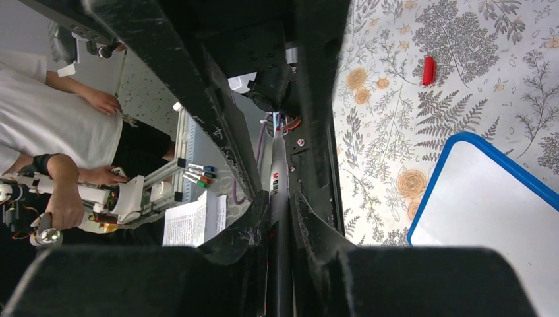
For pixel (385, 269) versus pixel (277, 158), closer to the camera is pixel (385, 269).
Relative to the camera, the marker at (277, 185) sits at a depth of 14.7 centimetres.
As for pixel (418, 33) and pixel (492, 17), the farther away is pixel (418, 33).
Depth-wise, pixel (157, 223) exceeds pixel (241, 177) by 77.9 centimetres.
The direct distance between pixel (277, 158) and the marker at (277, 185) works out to 2.0 centimetres.
